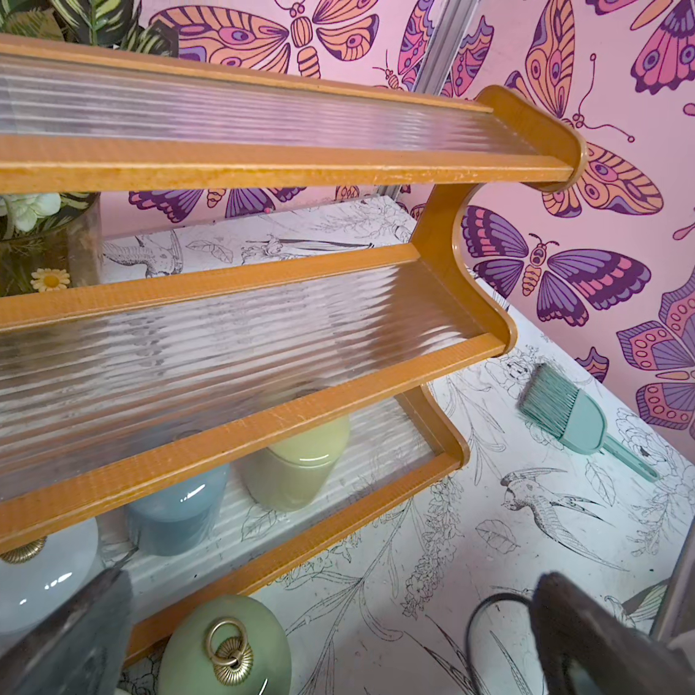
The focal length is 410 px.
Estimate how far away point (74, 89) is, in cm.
16.2
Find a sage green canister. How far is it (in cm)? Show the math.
Position in the image: (225, 672)
Edge pixels: (160, 665), (290, 665)
Apparent size = 290 − 160 = 130 px
Physical size ≈ 7.3 cm
Depth = focal length × physical size ÷ apparent size = 410 × 7.3 ÷ 130 = 23.0 cm
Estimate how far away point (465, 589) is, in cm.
38.2
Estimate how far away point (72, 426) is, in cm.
21.7
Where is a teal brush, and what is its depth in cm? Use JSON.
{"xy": [556, 404], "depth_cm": 57.0}
